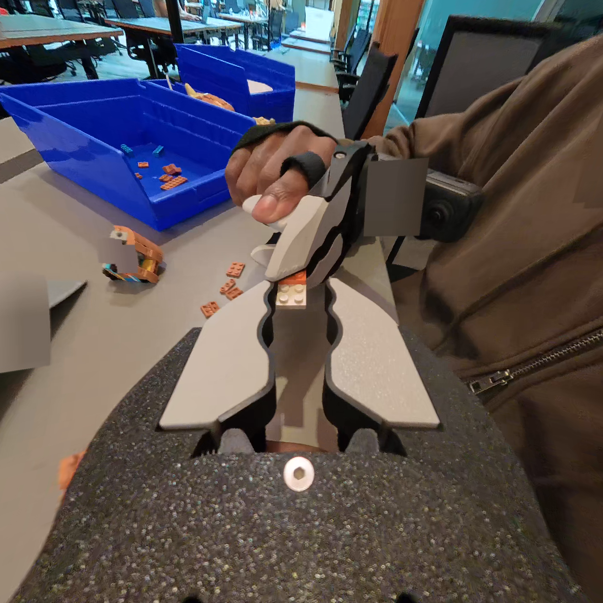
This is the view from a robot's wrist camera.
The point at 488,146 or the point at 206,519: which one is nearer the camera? point at 206,519
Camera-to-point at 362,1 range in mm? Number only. 4591
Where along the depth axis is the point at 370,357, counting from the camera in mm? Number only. 81
